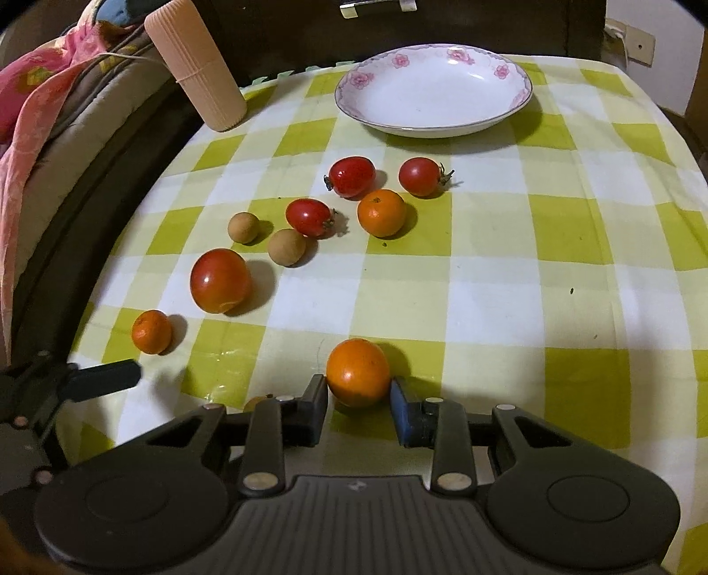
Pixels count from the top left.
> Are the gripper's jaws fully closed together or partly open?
Partly open, around a fruit
> Distance from camera: which is greater, the large tomato at pixel (220, 280) or the empty flowered white plate at pixel (433, 91)?
the empty flowered white plate
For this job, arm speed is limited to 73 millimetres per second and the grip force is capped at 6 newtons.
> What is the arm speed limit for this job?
The arm speed limit is 73 millimetres per second.
> Seen from the camera, which is farther off, the tall pink ribbed cylinder at pixel (197, 64) or the orange at pixel (359, 372)?
the tall pink ribbed cylinder
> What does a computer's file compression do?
It makes files take up less storage space.
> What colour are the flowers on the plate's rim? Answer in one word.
Pink
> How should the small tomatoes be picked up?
Gently, without squeezing hard
